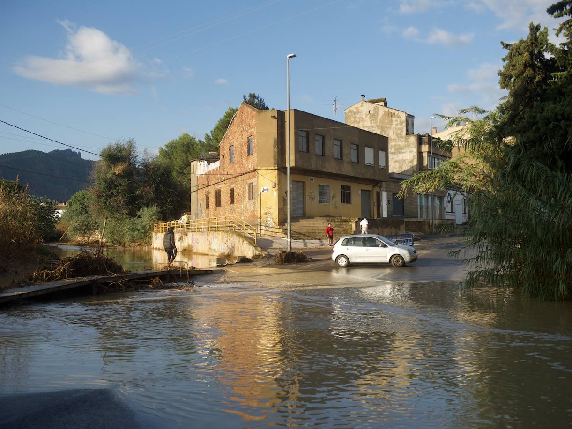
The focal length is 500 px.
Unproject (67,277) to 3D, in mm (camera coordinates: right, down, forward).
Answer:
(-6698, 1919, 15579)

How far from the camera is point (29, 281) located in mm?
14370

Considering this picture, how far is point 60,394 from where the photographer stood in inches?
203

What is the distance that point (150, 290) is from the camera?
15.7 metres

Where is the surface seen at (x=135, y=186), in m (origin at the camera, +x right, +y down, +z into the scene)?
(-16.06, -3.03, 54.12)

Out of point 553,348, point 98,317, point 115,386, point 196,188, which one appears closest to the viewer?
point 115,386

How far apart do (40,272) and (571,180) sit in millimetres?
14204

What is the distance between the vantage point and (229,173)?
4103 cm

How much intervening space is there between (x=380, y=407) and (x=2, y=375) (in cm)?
439

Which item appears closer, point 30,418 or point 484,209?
point 30,418

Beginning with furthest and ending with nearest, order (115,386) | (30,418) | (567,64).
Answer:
(567,64)
(115,386)
(30,418)

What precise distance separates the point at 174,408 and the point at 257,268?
58.0 ft

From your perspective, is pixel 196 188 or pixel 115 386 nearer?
pixel 115 386

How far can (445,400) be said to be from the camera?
16.0ft

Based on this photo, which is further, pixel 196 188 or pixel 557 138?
pixel 196 188

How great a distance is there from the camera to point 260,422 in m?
4.44

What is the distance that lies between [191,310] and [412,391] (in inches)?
270

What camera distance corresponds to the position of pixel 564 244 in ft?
35.7

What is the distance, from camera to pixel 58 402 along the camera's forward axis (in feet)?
16.1

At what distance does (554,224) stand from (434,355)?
230 inches

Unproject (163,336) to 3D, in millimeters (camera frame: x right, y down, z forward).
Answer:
(-2014, 1995, 8304)

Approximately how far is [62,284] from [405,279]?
1057cm

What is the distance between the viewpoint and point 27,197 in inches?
907
